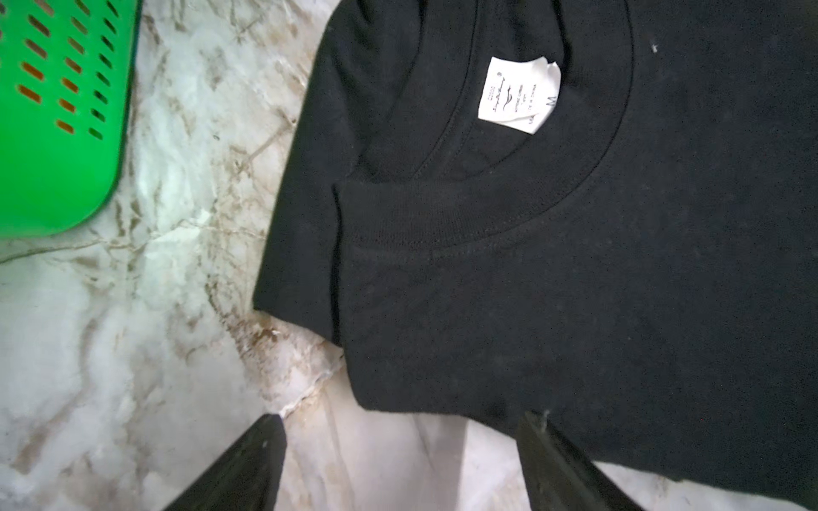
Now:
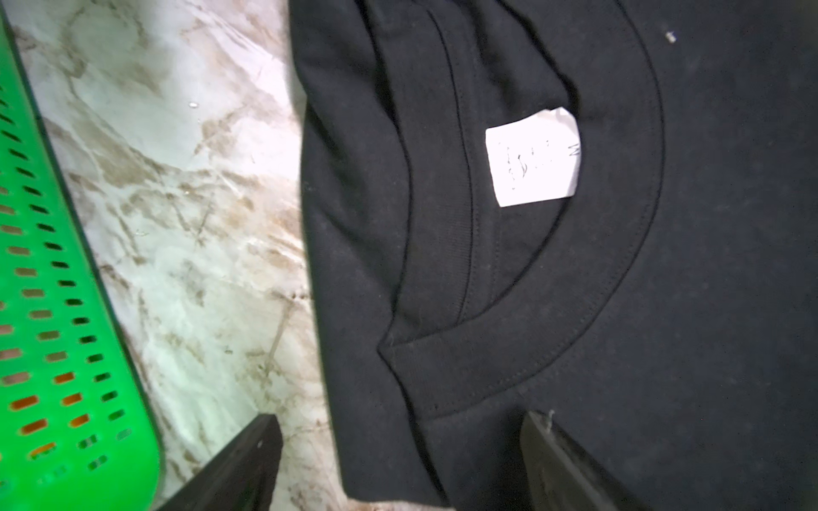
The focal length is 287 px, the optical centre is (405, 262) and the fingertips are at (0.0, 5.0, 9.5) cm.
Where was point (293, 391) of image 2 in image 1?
[254, 196]
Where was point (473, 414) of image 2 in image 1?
[388, 257]
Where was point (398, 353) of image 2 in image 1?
[349, 186]
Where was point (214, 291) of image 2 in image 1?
[229, 84]
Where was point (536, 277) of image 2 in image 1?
[483, 179]
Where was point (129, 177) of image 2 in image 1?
out of view
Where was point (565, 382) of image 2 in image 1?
[472, 264]
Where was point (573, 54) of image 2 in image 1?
[579, 29]
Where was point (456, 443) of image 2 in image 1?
[366, 273]
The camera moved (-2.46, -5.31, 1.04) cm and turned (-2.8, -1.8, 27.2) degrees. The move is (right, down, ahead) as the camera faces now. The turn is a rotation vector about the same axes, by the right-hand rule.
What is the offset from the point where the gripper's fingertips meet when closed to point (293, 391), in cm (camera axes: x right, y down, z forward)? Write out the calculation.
Match in image 1: (254, 196)
Lens distortion: small, but non-square pixels can throw off triangulation
Estimated depth ≈ 12.4 cm
Right of the camera ≈ -4.8 cm
Down from the camera ≈ 5.2 cm
From the fingertips = (right, down, depth) - fingertips = (-4.8, 5.2, 12.4) - (0.0, 5.0, 9.5) = (-4.8, 0.2, 2.9) cm
Between the fingers? no
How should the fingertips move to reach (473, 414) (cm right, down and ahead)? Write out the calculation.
Match in image 1: (388, 257)
Lens distortion: small
With the camera's turn undone = (388, 257) rotated by (2.8, 1.8, -27.2) degrees = (393, 250)
Shift in y = 250 - 414 = -164 px
Pixels from centre = 250 - 262 = -12 px
Depth = (focal length * move down - pixels from centre * move ahead) / shift = (287 * (-5.31) - (-12) * 1.04) / (-164) = (-1523.97 - (-12.48)) / (-164) = -1511.49 / (-164) = 9.2 cm
Right of the camera ≈ 2.2 cm
Down from the camera ≈ 4.6 cm
From the fingertips = (right, down, depth) - fingertips = (2.2, 4.6, 9.2) - (0.0, 5.0, 9.5) = (2.2, -0.4, -0.3) cm
Between the fingers? maybe
